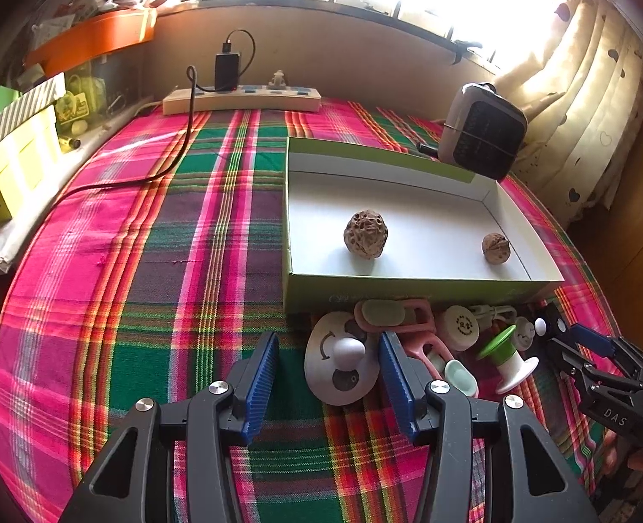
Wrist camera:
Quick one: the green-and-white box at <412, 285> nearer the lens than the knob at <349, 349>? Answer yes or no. No
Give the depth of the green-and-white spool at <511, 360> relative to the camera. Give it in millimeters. About 113 mm
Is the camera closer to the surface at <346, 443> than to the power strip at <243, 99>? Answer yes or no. Yes
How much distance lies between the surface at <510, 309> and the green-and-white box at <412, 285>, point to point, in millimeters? About 103 mm
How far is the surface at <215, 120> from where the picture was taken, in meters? About 0.299 m
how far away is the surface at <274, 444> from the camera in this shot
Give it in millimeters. About 93 mm
